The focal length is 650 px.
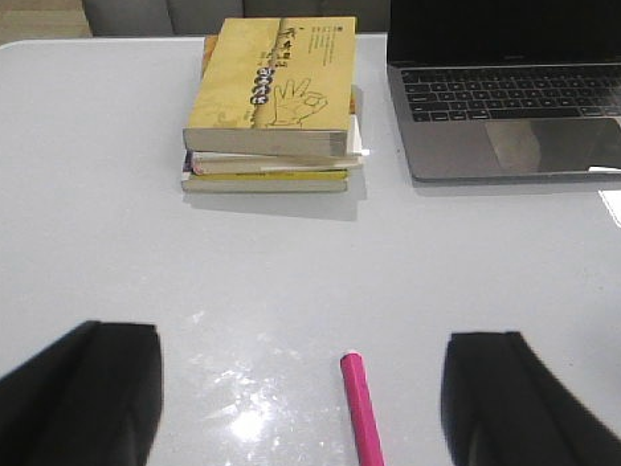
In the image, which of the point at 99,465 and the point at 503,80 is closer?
the point at 99,465

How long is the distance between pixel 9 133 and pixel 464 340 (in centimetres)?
66.1

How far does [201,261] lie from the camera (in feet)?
1.764

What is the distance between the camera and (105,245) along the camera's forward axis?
551 mm

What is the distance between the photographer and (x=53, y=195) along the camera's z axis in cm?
59.7

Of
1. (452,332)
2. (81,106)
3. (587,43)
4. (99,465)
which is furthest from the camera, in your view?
(587,43)

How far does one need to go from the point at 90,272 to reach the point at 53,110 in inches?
9.89

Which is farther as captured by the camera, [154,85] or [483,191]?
[154,85]

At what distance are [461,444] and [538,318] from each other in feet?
1.397

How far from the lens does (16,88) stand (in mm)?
726

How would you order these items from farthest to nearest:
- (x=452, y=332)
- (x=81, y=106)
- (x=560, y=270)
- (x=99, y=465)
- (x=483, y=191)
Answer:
1. (x=81, y=106)
2. (x=483, y=191)
3. (x=560, y=270)
4. (x=452, y=332)
5. (x=99, y=465)

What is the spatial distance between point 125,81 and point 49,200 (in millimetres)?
206

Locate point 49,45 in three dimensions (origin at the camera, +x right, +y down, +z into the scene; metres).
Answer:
(-0.319, -0.229, 0.796)

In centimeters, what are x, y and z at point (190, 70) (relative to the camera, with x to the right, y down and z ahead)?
(-14.1, -18.9, 75.6)

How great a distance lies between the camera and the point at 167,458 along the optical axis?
415 mm

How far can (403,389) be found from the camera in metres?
0.451

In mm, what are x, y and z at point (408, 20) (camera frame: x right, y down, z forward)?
(110, -238, 725)

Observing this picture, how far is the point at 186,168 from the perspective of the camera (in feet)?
1.965

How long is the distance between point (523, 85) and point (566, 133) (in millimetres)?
93

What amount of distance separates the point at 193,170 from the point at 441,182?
9.09 inches

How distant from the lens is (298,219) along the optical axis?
57.6 cm

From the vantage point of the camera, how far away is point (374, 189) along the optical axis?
60.4 centimetres
